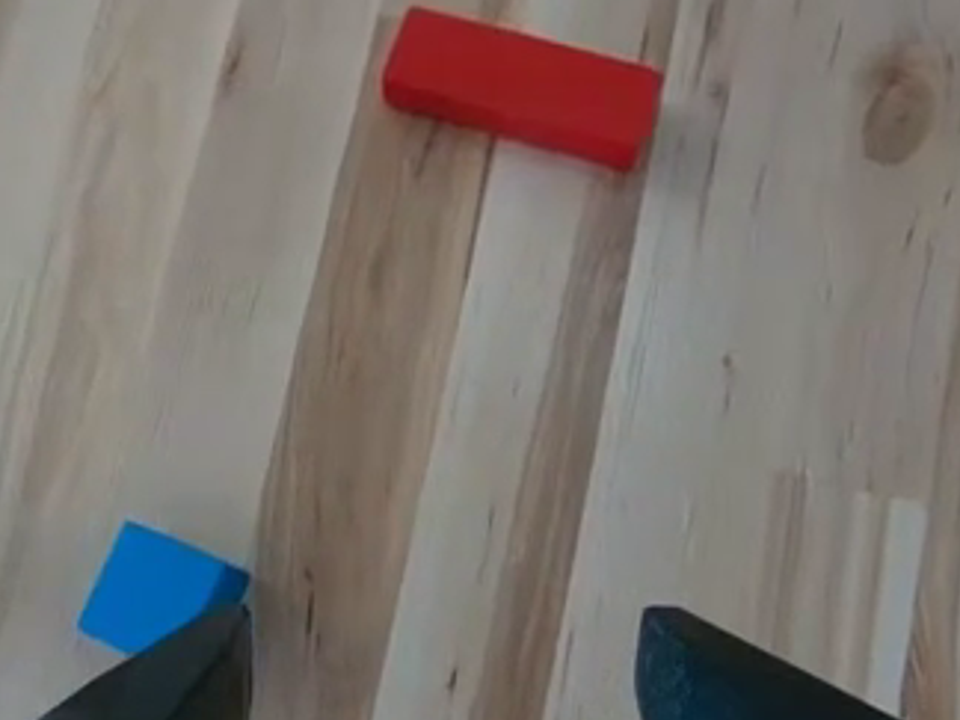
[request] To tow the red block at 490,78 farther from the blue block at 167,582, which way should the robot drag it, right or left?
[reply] right
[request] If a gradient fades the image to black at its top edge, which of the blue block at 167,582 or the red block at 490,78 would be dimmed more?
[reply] the red block
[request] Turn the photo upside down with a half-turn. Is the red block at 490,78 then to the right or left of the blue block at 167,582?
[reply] left
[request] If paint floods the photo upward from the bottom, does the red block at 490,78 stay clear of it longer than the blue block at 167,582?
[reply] yes
